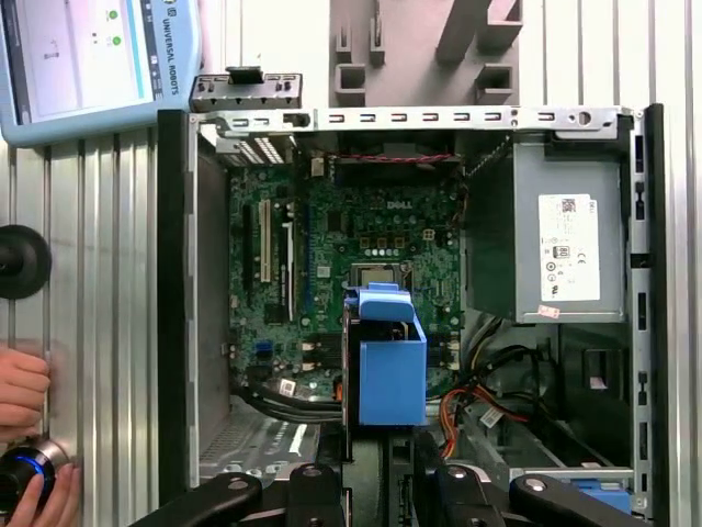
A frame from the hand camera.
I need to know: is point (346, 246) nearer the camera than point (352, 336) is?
No
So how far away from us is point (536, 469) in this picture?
About 31.3 cm.
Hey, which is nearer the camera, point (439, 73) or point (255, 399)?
Going with point (255, 399).
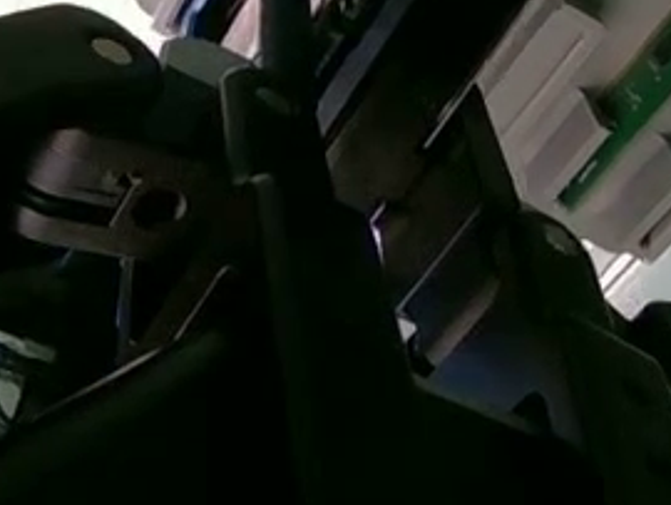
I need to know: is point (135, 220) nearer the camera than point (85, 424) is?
No
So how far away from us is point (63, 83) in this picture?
About 10.0 cm.
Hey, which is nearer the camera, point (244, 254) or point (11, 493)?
Going with point (11, 493).
